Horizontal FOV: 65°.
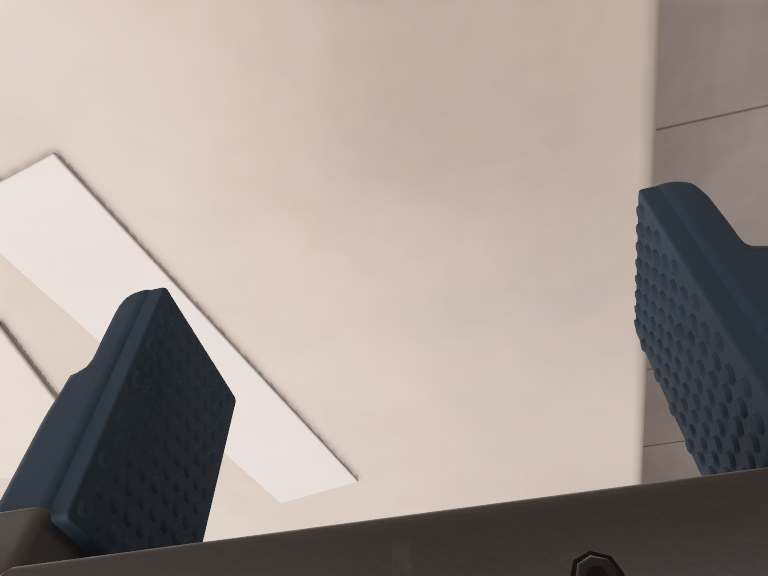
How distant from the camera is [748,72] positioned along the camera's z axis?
3.065ft

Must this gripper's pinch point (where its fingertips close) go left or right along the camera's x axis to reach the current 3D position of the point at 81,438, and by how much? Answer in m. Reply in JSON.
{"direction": "left", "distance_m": 0.054}

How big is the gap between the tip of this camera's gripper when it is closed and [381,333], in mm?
130

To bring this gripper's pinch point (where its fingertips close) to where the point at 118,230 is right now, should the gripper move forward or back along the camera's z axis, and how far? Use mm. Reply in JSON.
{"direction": "forward", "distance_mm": 92}

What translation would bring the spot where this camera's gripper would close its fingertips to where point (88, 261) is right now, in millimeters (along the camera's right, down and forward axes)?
(-118, -15, 101)

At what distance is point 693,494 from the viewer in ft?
0.198

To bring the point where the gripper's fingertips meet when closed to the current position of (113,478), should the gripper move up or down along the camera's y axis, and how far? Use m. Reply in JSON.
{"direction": "down", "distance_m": 0.026}

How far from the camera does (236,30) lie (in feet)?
0.589

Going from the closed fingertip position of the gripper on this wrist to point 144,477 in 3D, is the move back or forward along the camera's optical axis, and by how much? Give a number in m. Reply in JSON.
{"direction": "back", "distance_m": 0.025}

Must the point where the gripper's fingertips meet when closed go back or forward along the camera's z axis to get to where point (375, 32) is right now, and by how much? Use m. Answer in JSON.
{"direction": "forward", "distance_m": 0.049}

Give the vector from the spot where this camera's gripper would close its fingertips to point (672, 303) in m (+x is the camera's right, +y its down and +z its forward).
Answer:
(0.044, -0.002, -0.028)

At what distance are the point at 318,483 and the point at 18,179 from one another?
0.686ft

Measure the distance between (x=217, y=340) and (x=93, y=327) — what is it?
5.1cm

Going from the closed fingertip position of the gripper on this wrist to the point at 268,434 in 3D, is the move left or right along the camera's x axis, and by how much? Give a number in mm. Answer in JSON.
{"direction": "left", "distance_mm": 63}

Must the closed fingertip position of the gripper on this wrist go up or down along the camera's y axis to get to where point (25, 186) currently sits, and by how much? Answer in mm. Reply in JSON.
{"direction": "up", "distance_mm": 40}

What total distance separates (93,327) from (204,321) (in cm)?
4.7

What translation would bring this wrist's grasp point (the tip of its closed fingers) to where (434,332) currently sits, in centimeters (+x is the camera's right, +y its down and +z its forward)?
(1.6, 1.5, 12.9)

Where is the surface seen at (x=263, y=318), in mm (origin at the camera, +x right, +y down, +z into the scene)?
(-50, 13, 255)

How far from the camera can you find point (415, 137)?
20.2 centimetres

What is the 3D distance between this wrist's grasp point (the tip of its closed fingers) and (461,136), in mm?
91
